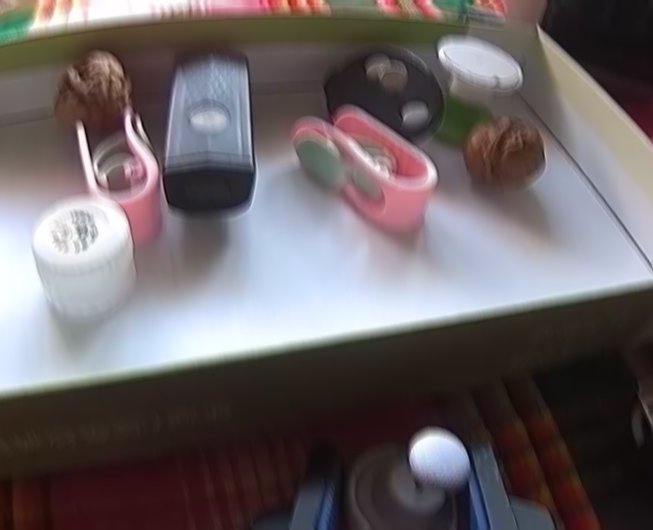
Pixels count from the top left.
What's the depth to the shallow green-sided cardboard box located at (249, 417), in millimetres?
121 millimeters.
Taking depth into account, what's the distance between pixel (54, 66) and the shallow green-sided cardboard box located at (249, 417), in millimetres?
153 millimeters.
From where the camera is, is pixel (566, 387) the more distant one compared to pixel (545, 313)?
Yes.
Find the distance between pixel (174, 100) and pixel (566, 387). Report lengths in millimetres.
150 millimeters.
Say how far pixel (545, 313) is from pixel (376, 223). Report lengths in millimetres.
72 millimeters.
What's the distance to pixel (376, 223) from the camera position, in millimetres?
183 millimeters.
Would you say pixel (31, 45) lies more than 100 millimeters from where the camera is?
Yes.
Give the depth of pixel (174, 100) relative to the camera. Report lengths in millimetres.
178 millimeters.
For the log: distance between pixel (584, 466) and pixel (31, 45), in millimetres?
226 millimeters.
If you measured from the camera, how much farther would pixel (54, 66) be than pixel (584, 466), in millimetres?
53 millimeters.
